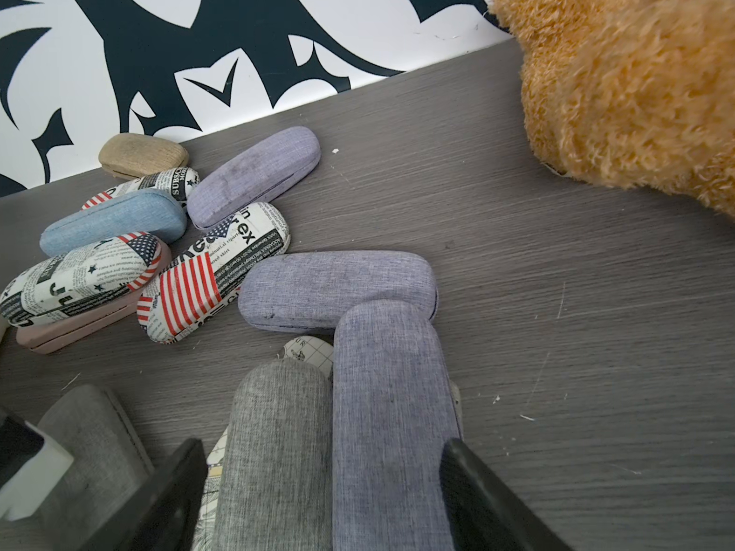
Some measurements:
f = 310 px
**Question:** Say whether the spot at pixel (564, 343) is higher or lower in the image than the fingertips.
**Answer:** higher

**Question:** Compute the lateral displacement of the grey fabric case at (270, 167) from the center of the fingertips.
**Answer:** 0.061 m to the left

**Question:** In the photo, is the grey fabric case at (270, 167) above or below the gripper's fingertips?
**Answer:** above

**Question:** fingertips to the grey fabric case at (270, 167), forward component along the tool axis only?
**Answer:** 0.272 m

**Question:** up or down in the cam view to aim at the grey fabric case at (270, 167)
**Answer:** up

